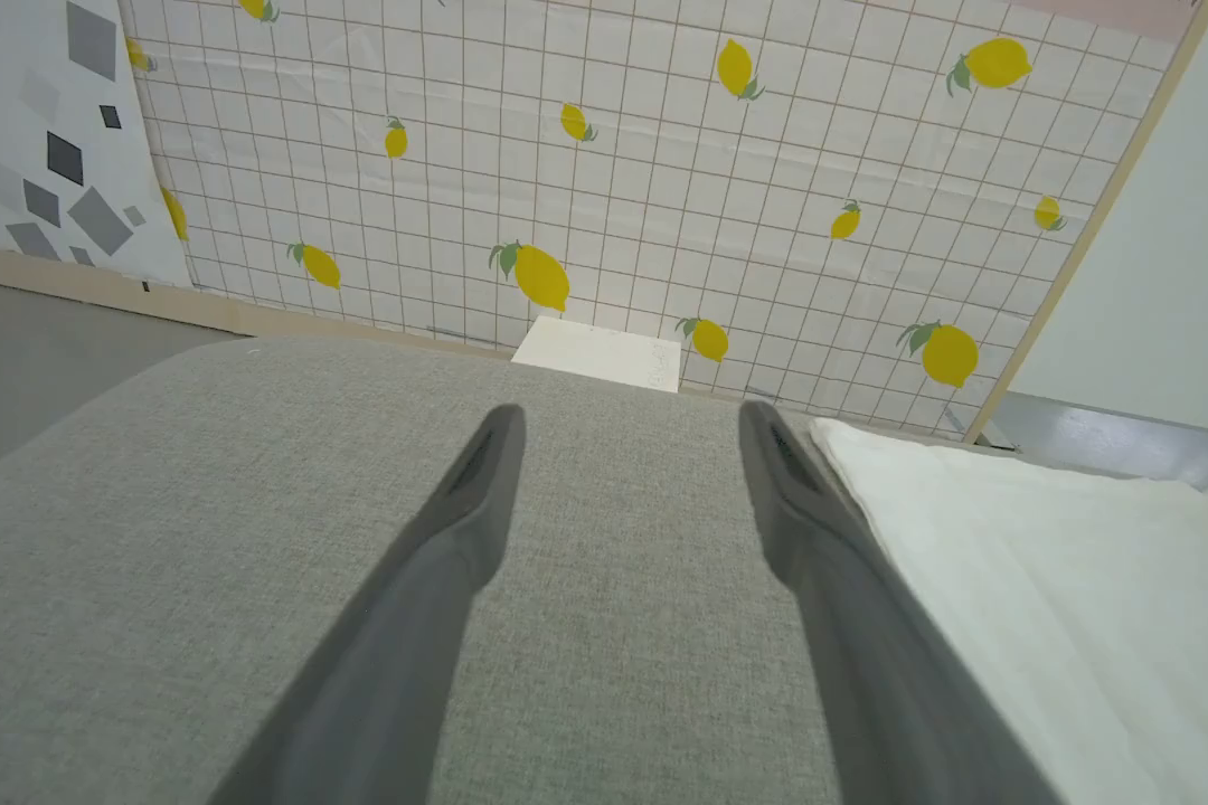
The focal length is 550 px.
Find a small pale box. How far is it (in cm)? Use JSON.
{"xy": [601, 351], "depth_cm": 79.1}
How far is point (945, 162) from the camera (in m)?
0.663
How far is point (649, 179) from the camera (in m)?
0.725
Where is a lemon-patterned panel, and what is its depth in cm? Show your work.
Position in the image: (622, 168)
Endpoints: (187, 219), (1091, 219)
Size in pixels = 1091 − 187 = 904 px
True size ≈ 128.5 cm
Depth = focal length × true size / size in pixels = 550 × 128.5 / 904 = 78.2 cm
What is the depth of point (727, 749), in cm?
14.6
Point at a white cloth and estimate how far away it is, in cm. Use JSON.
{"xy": [1072, 593], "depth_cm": 20.8}
